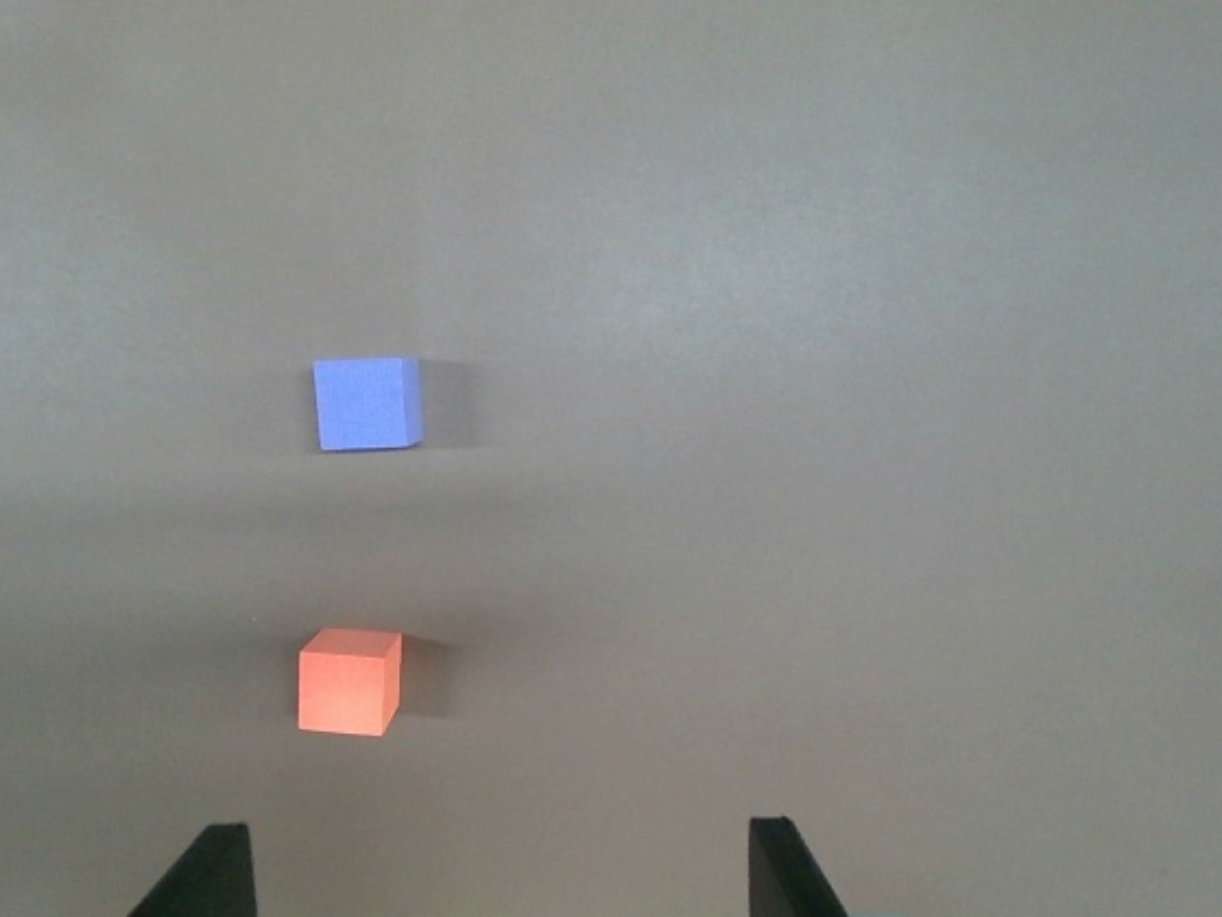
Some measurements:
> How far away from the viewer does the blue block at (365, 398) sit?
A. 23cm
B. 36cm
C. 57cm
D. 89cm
C.
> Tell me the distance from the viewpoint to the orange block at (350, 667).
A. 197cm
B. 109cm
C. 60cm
C.
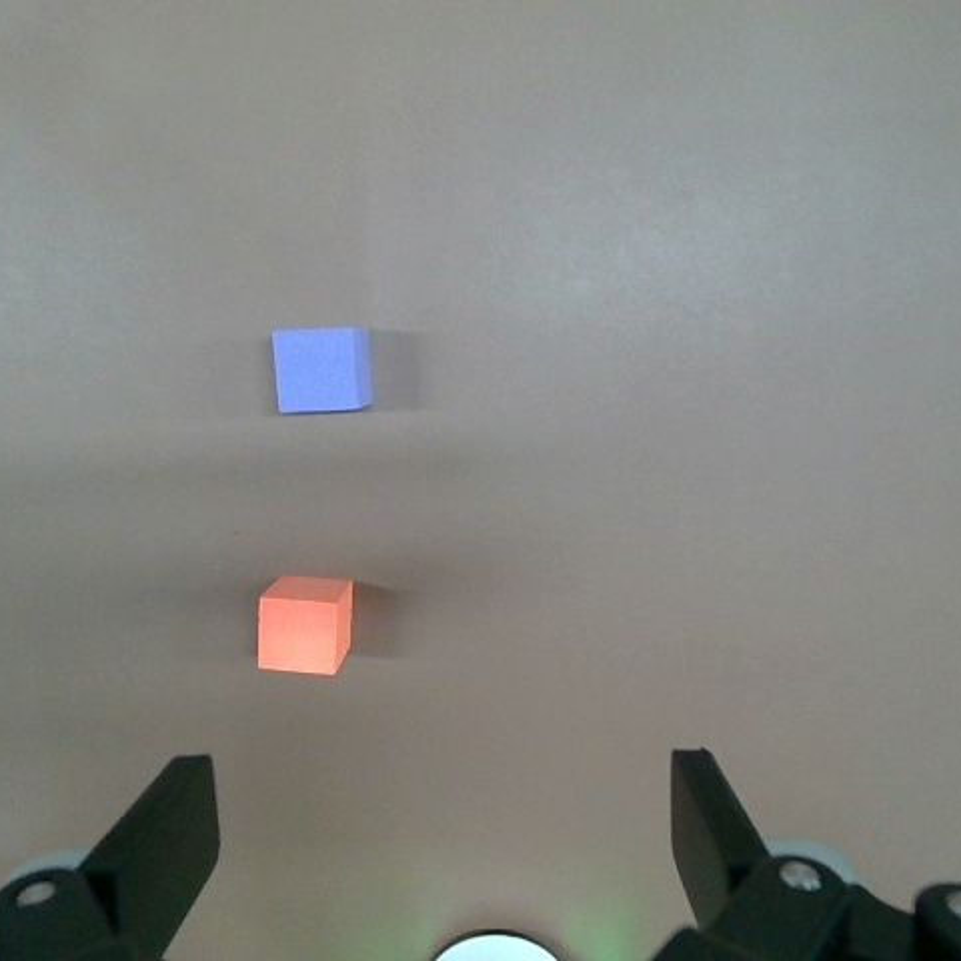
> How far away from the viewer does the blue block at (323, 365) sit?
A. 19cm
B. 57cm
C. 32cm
B.
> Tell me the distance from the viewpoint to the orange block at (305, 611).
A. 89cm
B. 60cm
B.
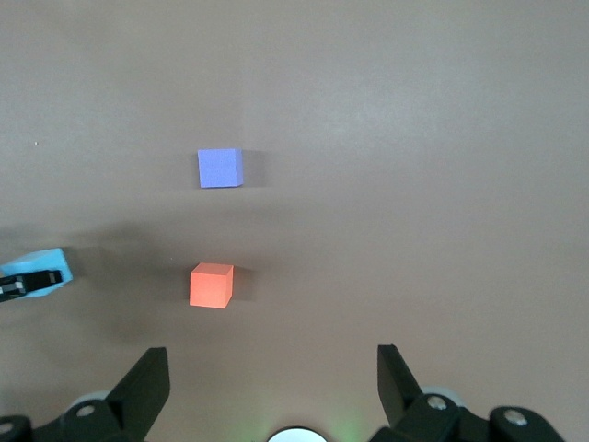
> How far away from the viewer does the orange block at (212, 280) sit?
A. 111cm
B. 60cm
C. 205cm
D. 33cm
B.
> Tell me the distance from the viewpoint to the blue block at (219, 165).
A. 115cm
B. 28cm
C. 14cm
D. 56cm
D.
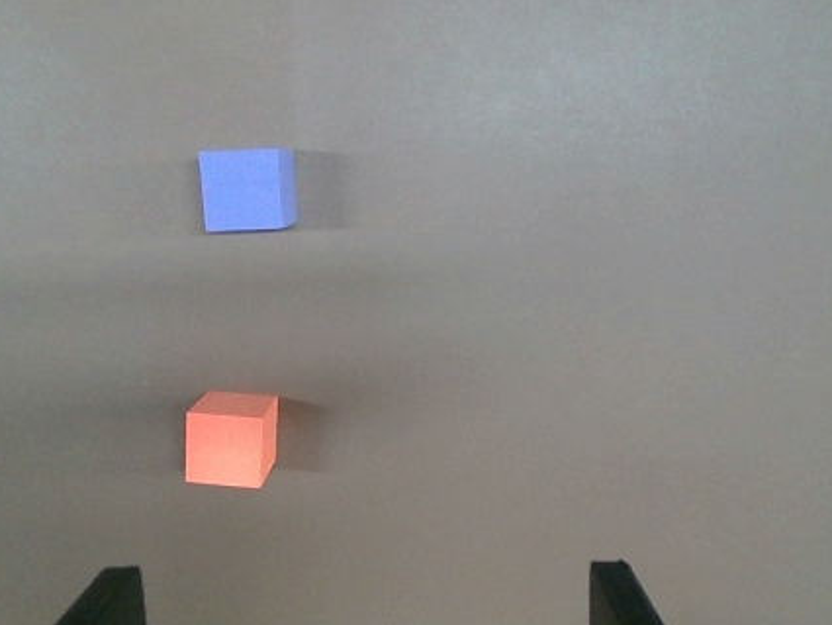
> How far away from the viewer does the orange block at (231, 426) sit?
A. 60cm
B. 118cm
A.
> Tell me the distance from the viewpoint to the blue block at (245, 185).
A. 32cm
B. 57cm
B.
